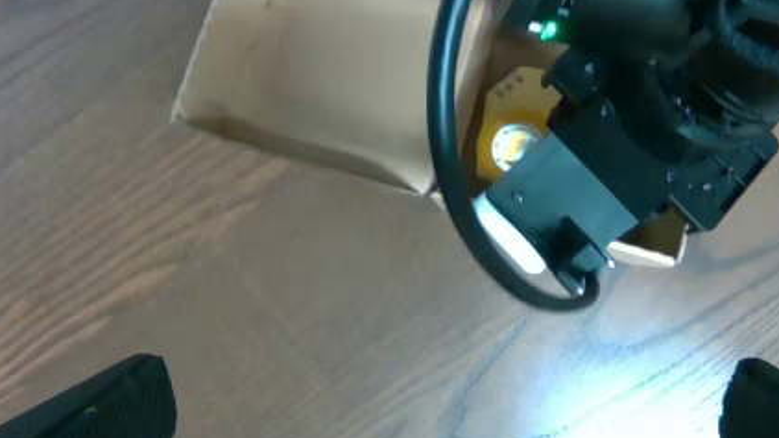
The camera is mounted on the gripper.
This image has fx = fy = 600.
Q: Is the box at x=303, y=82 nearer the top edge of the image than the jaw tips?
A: Yes.
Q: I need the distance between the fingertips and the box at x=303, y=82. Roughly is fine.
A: 37 centimetres.
